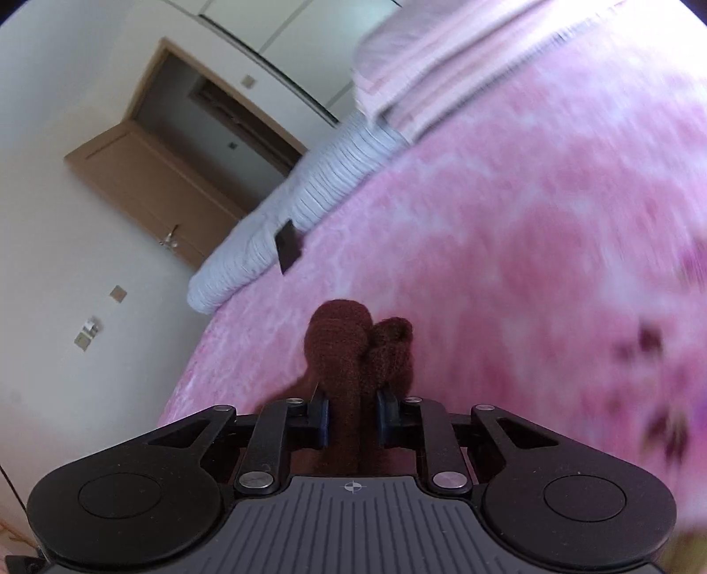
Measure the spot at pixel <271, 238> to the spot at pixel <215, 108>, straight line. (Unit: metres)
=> roughly 2.562 metres
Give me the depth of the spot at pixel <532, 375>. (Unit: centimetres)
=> roughly 17.1 centimetres
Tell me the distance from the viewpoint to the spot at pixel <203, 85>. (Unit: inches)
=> roughly 93.9 inches
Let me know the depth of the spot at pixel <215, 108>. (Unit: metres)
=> roughly 2.536 metres
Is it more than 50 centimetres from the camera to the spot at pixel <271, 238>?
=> yes
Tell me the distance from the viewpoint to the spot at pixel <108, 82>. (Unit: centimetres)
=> roughly 164.3 centimetres
